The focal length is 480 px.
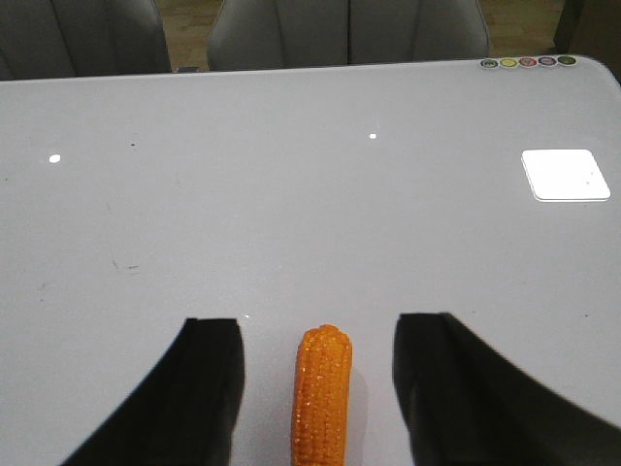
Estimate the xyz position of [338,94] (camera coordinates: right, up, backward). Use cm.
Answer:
(4.6, 18.8, -70.8)

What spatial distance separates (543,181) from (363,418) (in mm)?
350

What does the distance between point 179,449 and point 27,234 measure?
0.563 metres

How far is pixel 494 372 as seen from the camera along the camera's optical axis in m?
0.091

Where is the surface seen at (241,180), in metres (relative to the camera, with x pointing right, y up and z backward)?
(-0.082, 0.052, -0.592)

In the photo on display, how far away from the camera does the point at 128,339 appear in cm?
44.9

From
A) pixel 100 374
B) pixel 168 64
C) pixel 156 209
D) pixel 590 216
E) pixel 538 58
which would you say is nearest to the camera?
pixel 100 374

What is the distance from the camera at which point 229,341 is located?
0.105 m

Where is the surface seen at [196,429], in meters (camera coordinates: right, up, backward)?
(-0.019, -0.035, -0.081)

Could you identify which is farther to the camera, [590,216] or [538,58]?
[538,58]

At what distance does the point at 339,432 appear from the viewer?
34.4 cm

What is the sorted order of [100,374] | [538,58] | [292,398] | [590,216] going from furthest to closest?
[538,58] → [590,216] → [100,374] → [292,398]

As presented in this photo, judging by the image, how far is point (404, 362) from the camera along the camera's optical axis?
0.346ft

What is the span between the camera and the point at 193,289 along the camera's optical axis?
1.584 ft

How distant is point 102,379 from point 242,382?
0.368 meters

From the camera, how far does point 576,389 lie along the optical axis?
15.29 inches

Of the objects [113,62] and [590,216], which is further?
[113,62]

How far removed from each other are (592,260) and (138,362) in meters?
0.443

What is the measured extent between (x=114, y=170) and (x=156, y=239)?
0.487 ft

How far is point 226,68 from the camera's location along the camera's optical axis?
0.845 m

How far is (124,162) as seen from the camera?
631 millimetres

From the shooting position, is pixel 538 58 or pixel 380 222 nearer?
pixel 380 222

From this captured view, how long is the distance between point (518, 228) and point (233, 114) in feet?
1.348
